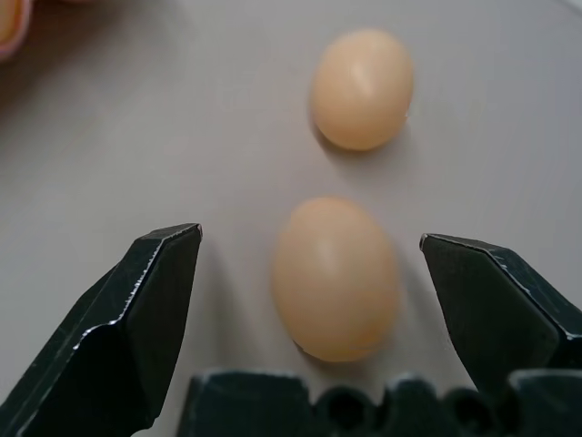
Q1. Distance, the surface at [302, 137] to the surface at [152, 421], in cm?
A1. About 11.4 cm

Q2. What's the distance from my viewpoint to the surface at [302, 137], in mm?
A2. About 148 mm

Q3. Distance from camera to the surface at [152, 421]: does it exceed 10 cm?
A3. No

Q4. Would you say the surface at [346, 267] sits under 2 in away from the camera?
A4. No

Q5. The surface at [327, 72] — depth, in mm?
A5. About 128 mm

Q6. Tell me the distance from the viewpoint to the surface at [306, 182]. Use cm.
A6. About 14.0 cm

